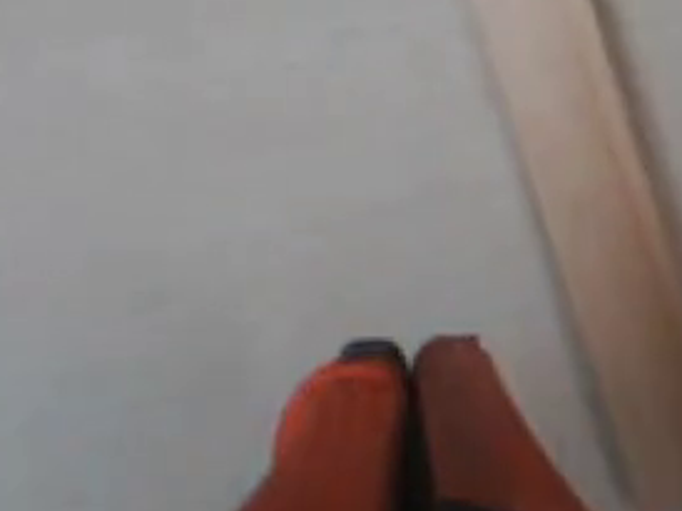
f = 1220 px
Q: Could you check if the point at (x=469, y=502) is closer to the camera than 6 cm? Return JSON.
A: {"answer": false}
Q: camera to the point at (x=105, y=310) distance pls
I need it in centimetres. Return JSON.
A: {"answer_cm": 18.9}
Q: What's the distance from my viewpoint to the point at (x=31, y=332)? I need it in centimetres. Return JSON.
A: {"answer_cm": 18.8}
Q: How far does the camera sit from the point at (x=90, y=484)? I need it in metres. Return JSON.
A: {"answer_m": 0.189}
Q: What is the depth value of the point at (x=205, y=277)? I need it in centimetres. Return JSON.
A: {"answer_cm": 19.0}
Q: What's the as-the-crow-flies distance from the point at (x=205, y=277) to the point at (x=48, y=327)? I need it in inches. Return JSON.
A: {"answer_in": 0.9}
